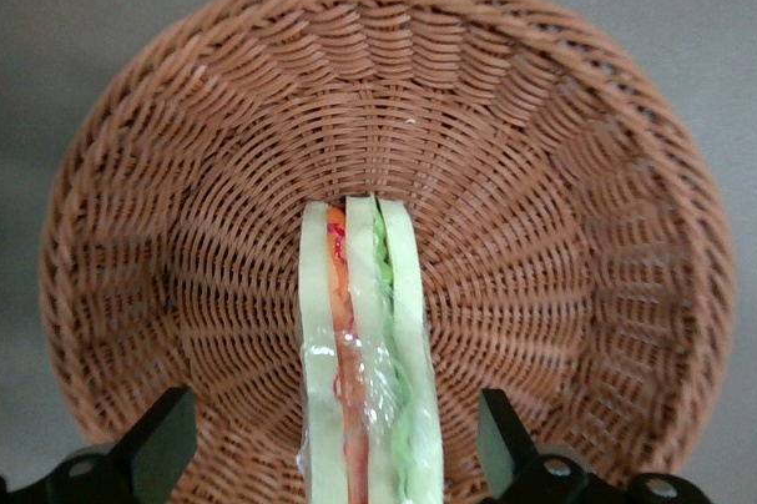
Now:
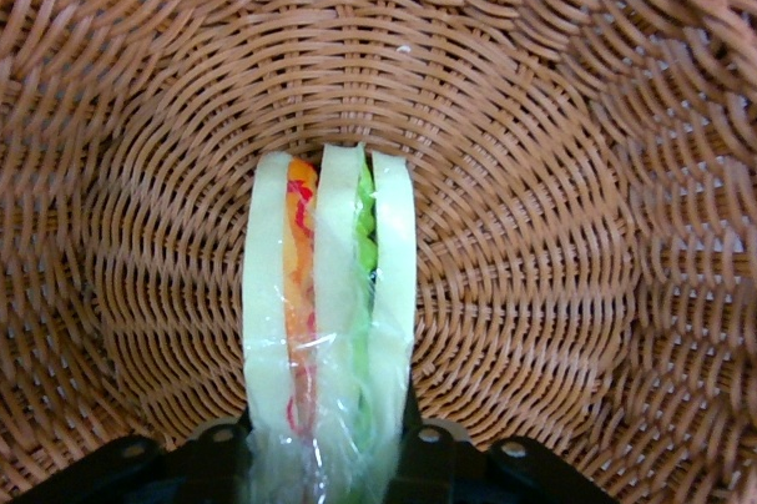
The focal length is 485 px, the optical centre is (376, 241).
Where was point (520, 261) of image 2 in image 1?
[502, 275]
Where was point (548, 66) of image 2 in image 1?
[518, 130]
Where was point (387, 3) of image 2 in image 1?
[397, 87]
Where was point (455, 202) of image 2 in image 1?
[452, 233]
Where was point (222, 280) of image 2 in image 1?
[276, 295]
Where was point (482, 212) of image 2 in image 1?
[471, 240]
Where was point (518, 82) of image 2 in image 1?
[496, 143]
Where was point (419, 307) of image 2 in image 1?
[427, 312]
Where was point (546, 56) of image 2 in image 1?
[516, 124]
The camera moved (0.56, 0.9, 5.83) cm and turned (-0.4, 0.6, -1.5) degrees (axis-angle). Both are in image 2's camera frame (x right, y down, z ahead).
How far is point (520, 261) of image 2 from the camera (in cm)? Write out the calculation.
In image 1: (502, 275)
Lens distortion: small
Without the rotation = (502, 275) rotated by (0.4, -0.6, 1.5) degrees = (496, 275)
Shift in x = 496 - 520 = -24 px
Pixels from centre = 496 - 376 = 120 px
Depth = (focal length * move right - pixels from centre * move ahead) / shift = (485 * 0.56 - 120 * 5.83) / (-24) = (271.6 - 699.6) / (-24) = -428 / (-24) = 17.8 cm
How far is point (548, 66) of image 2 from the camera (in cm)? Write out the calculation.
In image 1: (518, 130)
Lens distortion: small
Without the rotation = (518, 130) rotated by (0.4, -0.6, 1.5) degrees = (516, 130)
Shift in y = 130 - 66 = 64 px
Pixels from centre = 130 - 241 = -111 px
Depth = (focal length * move down - pixels from centre * move ahead) / shift = (485 * 0.9 - (-111) * 5.83) / 64 = (436.5 - (-647.13)) / 64 = 1083.63 / 64 = 16.9 cm
